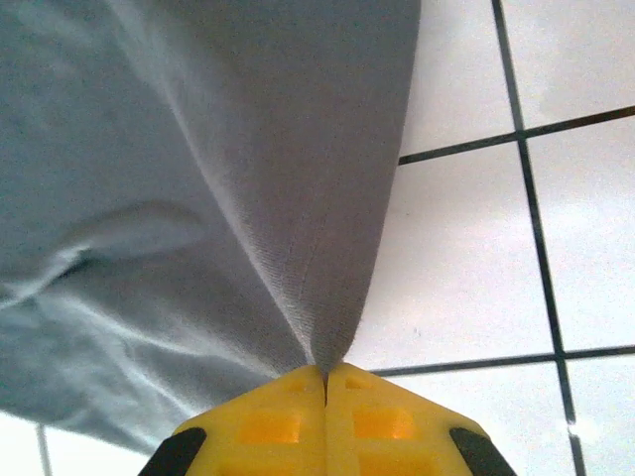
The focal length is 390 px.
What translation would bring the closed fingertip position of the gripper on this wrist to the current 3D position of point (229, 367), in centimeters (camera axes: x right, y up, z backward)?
(-4.7, -2.9, -10.6)

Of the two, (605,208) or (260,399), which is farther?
(605,208)

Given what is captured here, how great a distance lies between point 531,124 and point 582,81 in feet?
0.085

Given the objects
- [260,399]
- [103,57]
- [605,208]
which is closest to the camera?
[260,399]

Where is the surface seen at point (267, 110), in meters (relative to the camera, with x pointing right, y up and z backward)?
(-0.023, 0.061, -0.182)

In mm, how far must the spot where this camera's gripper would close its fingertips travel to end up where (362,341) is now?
102

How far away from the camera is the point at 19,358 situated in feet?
0.771

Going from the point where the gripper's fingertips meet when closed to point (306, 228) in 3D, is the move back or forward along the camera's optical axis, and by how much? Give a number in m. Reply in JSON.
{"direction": "forward", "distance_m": 0.076}

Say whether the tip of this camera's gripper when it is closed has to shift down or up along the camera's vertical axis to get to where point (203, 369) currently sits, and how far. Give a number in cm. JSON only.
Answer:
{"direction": "down", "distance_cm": 3.1}

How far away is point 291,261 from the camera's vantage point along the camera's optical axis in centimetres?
15.4

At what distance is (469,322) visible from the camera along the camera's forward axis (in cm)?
18.0

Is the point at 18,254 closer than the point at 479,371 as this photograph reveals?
No

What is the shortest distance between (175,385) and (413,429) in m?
0.170

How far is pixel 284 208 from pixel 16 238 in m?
0.173

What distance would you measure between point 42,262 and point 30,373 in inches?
2.79

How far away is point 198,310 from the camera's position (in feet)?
0.645

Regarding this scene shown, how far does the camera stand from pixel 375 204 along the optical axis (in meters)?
0.179

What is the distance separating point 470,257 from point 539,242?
0.096 ft

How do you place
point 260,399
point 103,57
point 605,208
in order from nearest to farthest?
1. point 260,399
2. point 605,208
3. point 103,57

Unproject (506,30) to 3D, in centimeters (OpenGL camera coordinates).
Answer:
(8.3, 9.3, -17.0)

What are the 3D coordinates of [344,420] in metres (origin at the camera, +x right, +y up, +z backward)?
(0.005, -0.030, -0.066)

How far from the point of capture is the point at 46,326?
230mm

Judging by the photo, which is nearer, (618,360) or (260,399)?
(260,399)

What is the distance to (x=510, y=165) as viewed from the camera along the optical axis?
0.567 ft

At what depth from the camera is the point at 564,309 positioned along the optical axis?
0.170 metres

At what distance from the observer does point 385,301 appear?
7.43 inches

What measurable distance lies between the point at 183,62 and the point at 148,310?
0.125 m
